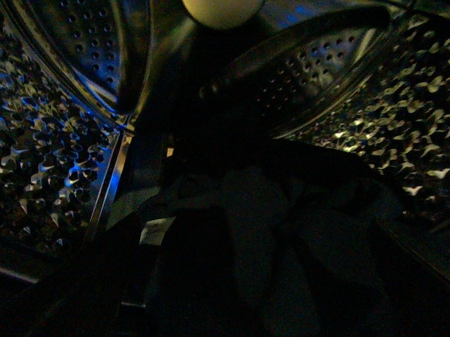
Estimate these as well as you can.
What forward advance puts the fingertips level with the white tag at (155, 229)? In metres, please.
0.089
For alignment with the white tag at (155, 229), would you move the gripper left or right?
left
